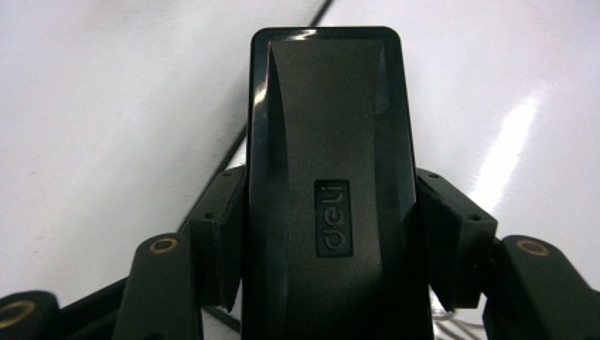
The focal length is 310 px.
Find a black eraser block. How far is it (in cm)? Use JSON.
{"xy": [329, 191], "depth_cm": 7.6}
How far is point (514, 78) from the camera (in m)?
0.127
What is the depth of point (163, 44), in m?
0.143
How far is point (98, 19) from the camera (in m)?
0.149
